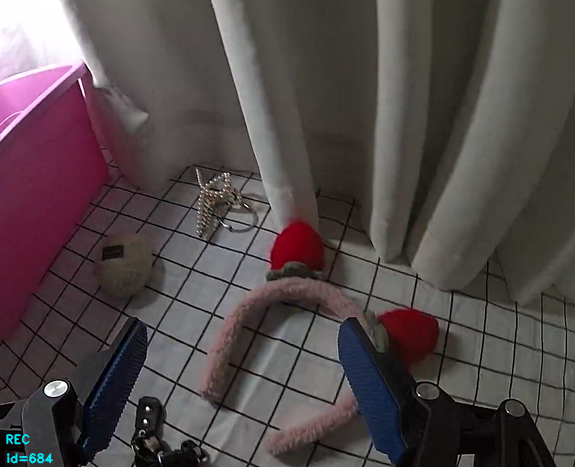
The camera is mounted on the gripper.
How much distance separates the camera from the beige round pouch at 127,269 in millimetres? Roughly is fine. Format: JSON {"result_mm": 303}
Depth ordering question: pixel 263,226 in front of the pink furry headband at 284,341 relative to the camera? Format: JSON {"result": false}
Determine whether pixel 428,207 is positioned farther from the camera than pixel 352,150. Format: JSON {"result": false}
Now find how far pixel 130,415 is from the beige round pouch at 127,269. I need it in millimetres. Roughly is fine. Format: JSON {"result_mm": 148}
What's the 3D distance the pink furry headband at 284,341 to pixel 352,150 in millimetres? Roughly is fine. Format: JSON {"result_mm": 219}
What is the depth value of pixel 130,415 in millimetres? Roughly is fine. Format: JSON {"result_mm": 246}
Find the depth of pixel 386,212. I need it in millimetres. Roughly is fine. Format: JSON {"result_mm": 296}
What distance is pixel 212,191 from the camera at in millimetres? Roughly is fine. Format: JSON {"result_mm": 374}
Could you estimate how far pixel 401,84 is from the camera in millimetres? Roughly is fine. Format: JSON {"result_mm": 193}
